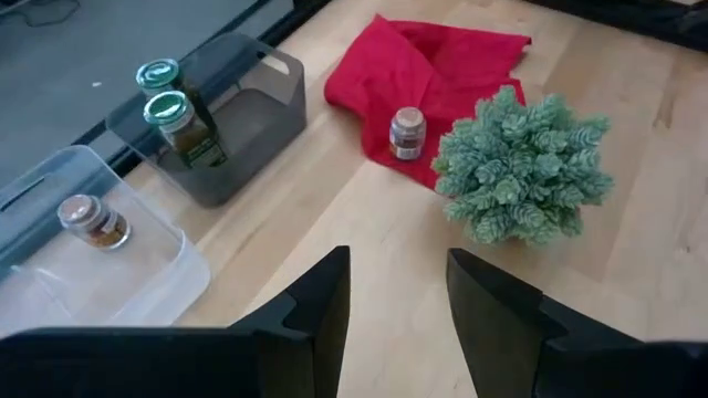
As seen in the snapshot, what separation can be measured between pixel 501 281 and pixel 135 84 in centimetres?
220.8

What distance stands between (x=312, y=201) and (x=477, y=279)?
348 millimetres

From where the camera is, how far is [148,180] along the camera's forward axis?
44.4cm

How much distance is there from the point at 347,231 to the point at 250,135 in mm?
195

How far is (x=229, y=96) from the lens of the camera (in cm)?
51.2

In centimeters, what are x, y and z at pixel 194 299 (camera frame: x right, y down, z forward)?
(-16.6, 9.8, 36.4)

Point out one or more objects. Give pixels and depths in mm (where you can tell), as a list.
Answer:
- rumpled red cloth [426,73]: 454 mm
- grey bin [257,111]: 498 mm
- clear bin [166,265]
- spiky green ball plant [524,166]: 278 mm
- tan-lidded spice jar [407,133]: 399 mm

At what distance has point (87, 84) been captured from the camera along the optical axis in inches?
72.97

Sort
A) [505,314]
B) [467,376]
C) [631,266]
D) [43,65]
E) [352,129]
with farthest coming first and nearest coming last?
[43,65] → [352,129] → [631,266] → [467,376] → [505,314]

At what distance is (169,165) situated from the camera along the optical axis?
452 millimetres

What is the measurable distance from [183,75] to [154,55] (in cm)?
194.5

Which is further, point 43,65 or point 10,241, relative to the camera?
point 43,65

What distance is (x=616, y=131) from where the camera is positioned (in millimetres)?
458

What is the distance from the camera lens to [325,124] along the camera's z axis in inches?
18.97

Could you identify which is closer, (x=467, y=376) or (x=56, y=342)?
(x=56, y=342)

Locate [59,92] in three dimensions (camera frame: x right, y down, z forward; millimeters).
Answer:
(-1536, -570, 1826)

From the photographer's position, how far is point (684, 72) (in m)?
0.512

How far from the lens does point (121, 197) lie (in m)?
0.430
